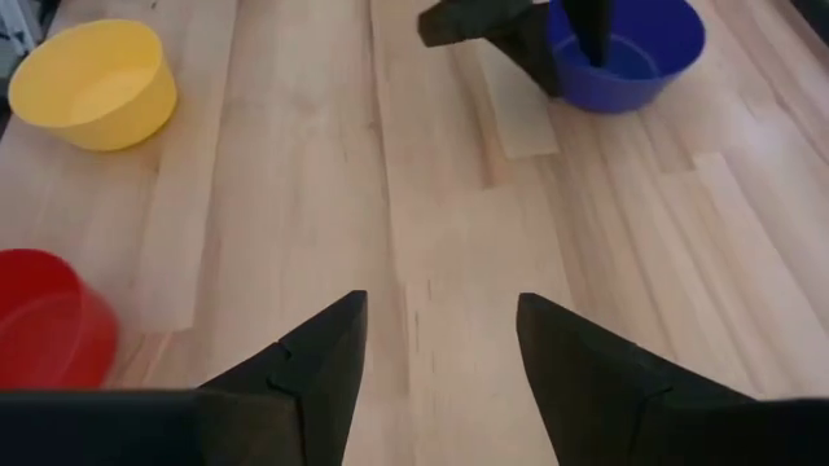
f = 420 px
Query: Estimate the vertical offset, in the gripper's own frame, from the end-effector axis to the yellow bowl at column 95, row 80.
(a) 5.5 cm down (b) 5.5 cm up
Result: (b)
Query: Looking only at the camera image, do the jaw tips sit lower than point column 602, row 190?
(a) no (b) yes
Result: (b)
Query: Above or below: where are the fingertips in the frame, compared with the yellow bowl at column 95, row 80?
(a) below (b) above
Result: (a)
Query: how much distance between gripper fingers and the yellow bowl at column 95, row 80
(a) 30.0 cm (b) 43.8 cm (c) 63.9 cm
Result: (b)
